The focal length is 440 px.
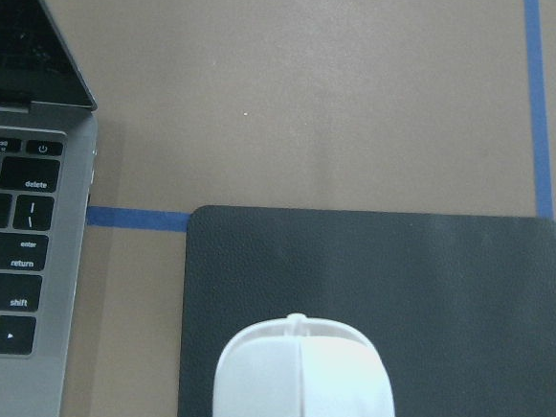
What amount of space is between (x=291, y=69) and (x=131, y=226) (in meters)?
0.120

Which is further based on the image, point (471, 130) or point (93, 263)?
point (471, 130)

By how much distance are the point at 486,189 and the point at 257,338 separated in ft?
0.547

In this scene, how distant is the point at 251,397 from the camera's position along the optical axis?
13.7 centimetres

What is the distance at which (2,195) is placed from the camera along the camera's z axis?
206 mm

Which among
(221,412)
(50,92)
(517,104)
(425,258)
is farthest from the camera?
(517,104)

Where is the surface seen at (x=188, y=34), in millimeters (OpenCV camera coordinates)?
(-49, -95, 240)

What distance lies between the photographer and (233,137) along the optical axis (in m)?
0.235

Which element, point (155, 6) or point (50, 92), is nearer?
point (50, 92)

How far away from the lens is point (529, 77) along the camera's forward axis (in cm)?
26.0

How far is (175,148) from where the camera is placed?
9.04 inches

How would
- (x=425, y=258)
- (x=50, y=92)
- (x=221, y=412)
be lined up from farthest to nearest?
(x=425, y=258) > (x=50, y=92) > (x=221, y=412)

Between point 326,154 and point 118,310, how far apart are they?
13.2 centimetres

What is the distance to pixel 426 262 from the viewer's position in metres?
0.234

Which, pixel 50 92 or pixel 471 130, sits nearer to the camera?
pixel 50 92

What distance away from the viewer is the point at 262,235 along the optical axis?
226mm

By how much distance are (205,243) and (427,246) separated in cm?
11.6

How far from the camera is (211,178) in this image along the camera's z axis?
22.9 centimetres

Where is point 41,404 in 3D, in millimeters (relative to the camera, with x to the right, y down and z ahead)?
(-104, 86, 193)

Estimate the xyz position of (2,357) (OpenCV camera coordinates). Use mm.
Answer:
(-122, 66, 194)

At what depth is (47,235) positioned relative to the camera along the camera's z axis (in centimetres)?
20.6

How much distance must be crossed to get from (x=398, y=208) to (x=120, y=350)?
15.7cm

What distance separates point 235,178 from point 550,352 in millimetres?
186
